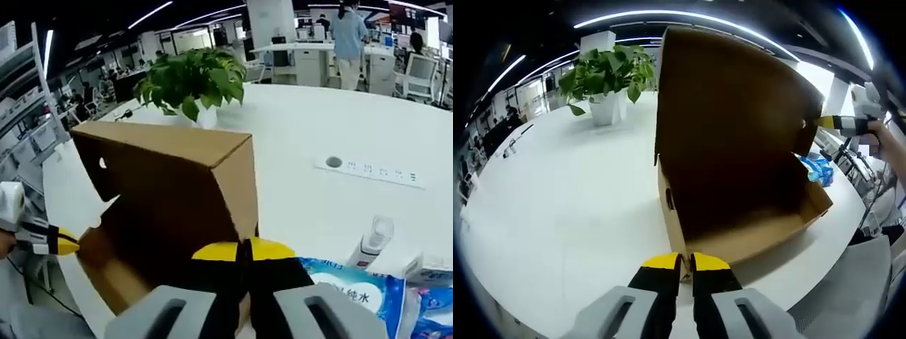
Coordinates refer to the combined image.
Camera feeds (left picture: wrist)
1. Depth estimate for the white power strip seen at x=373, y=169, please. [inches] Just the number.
14.0
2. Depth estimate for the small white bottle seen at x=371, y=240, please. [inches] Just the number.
6.3
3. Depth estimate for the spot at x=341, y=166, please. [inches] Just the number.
15.5
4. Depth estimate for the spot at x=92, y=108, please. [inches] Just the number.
169.4
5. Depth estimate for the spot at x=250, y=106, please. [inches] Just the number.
30.5
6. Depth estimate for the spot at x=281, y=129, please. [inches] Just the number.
22.8
